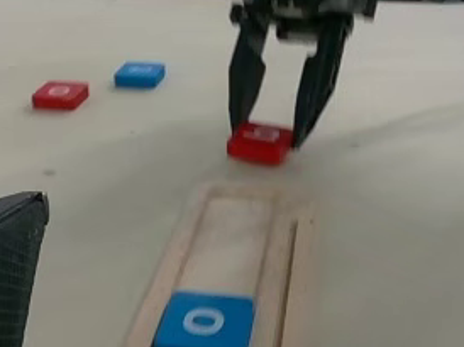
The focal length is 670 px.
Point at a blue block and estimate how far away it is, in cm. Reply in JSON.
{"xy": [136, 75], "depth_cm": 51.1}
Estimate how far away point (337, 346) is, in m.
0.258
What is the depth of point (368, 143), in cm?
42.2
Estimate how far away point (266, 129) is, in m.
0.397
